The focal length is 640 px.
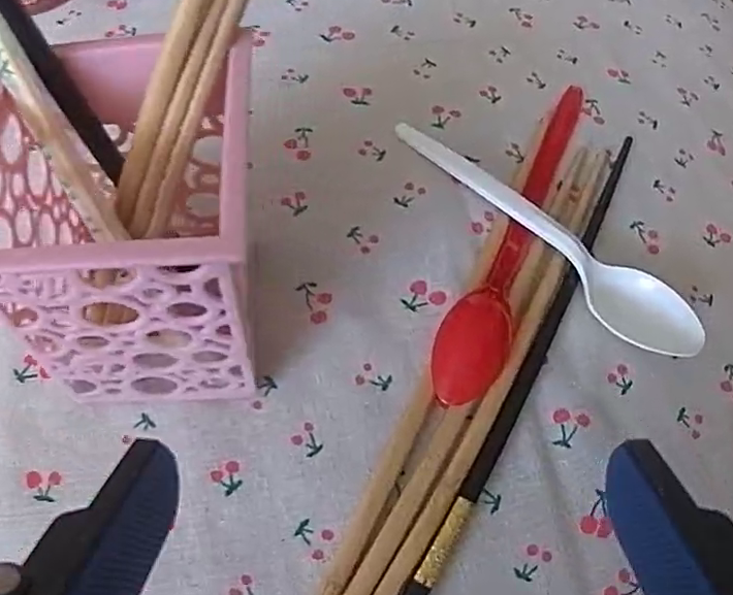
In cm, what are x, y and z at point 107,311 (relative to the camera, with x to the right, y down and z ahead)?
(-6.8, 0.4, 15.7)

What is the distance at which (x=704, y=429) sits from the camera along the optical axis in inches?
8.87

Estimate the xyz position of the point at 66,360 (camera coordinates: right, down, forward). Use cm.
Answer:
(-9.2, 2.0, 17.9)

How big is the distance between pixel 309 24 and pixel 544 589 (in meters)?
0.284

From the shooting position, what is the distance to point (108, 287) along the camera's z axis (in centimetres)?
14.5

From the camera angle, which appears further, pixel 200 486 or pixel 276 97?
pixel 276 97

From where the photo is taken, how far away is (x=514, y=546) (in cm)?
20.1

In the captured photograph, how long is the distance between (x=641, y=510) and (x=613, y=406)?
142mm

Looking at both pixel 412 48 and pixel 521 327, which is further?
pixel 412 48

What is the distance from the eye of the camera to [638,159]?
29.0 centimetres

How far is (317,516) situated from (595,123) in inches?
9.04

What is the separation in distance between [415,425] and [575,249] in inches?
3.79

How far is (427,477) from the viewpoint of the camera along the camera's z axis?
205 millimetres

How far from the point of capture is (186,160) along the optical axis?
0.175 metres

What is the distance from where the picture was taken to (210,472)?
0.674ft

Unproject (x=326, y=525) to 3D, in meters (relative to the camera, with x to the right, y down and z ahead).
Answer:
(-0.014, 0.075, 0.201)

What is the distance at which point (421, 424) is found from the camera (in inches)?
8.54

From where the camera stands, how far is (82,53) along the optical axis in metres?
0.158

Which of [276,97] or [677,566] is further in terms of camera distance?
[276,97]

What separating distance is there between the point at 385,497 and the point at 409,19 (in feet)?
0.814

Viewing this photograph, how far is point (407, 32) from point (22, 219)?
22.6cm

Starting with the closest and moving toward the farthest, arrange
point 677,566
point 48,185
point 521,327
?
point 677,566 → point 48,185 → point 521,327

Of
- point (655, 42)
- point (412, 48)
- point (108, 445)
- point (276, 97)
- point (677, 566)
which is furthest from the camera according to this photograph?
point (655, 42)
